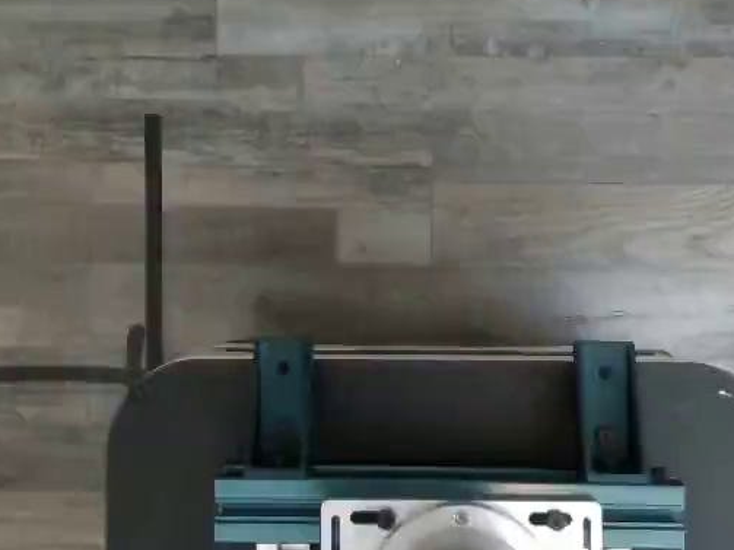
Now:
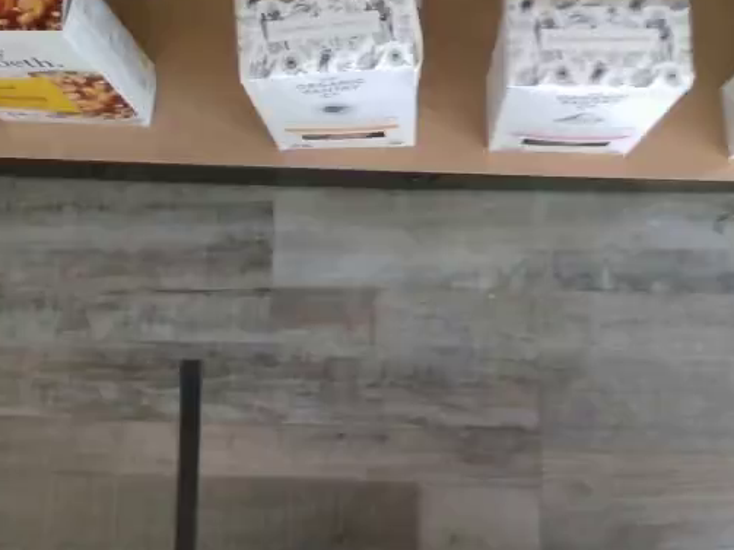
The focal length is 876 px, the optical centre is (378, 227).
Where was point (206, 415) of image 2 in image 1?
[166, 158]
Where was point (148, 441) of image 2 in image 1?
[120, 178]
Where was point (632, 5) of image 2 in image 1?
out of view
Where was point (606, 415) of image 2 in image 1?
[485, 154]
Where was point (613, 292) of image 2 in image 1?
[497, 57]
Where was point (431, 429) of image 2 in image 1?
[347, 168]
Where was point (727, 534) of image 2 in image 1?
[574, 243]
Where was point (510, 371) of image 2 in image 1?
[411, 121]
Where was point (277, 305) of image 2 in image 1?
[222, 69]
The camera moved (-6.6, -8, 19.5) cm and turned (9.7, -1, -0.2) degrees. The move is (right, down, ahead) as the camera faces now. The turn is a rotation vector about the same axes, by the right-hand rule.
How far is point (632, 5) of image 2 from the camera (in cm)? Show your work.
Match in image 1: out of view, so can't triangulate
Depth by eye ≈ 59.4 cm
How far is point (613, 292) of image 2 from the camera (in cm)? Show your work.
Match in image 1: (497, 57)
Lens distortion: small
With the camera's turn undone = (497, 57) rotated by (-9.7, 1, 0.2) degrees = (511, 208)
Shift in x = 511 - 613 = -102 px
Pixels from centre = 511 - 378 = 133 px
Depth = (focal length · move right - pixels from centre · move ahead) / shift = (876 · (-6.6) - 133 · 19.5) / (-102) = (-5781.6 - 2593.5) / (-102) = -8375.1 / (-102) = 82.1 cm
